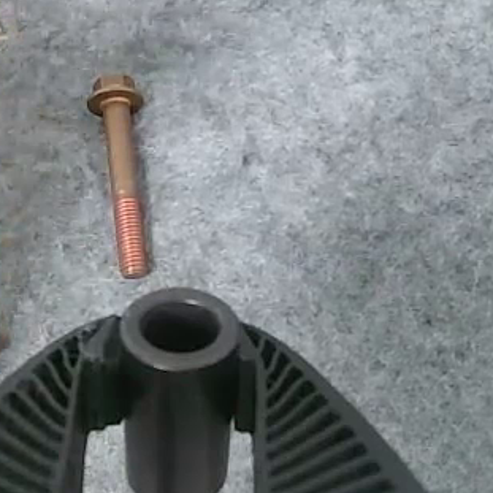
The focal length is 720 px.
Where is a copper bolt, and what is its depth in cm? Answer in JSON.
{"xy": [114, 102], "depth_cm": 25.4}
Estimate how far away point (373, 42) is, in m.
0.253
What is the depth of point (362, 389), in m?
0.211
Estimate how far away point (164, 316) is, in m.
0.127
